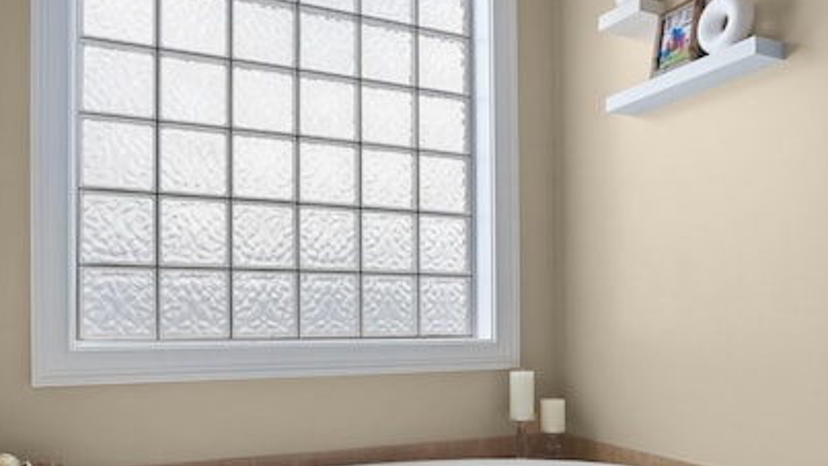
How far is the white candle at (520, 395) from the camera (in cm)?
218.9
